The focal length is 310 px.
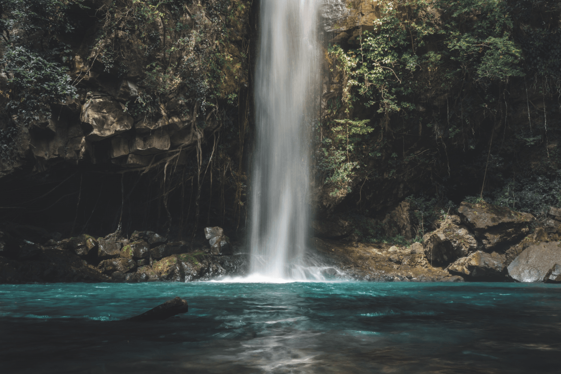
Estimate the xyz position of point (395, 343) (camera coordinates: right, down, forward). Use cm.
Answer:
(97, 132, 265)

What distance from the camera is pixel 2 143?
8.68 metres

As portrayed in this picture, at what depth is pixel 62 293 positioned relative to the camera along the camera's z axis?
603 centimetres

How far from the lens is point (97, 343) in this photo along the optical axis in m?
2.57

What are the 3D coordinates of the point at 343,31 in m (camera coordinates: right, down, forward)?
(2.46, -6.13, 12.35)

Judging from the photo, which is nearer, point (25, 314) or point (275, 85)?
point (25, 314)

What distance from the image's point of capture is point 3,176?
29.0 ft

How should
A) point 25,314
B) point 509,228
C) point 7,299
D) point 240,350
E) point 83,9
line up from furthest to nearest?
point 509,228, point 83,9, point 7,299, point 25,314, point 240,350

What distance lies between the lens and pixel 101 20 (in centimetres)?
947

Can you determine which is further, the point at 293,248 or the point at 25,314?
the point at 293,248

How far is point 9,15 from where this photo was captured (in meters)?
8.79

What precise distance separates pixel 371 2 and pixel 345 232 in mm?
9320

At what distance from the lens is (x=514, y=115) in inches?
506

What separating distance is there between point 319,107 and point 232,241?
6617 millimetres

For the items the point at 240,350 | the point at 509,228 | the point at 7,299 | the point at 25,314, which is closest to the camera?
the point at 240,350

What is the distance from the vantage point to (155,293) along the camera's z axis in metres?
6.28

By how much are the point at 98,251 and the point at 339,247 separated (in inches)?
337

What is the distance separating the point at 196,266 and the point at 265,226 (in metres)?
3.52

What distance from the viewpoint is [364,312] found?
4141 mm

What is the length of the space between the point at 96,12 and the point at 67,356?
1039 centimetres

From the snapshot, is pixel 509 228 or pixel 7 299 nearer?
pixel 7 299

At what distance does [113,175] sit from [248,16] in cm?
792

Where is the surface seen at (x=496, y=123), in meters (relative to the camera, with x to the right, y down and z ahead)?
(8.85, -2.62, 12.90)
